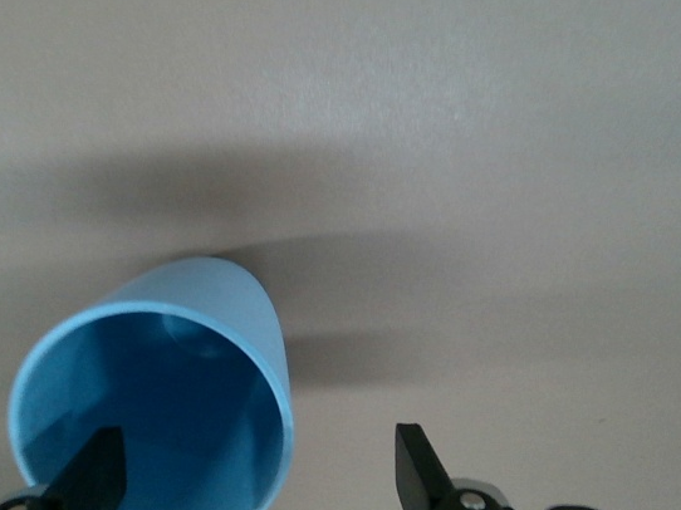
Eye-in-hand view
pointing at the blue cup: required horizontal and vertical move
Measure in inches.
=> 1.7 inches to the left, then 0.2 inches up
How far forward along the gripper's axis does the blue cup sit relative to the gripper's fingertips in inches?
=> roughly 2.7 inches
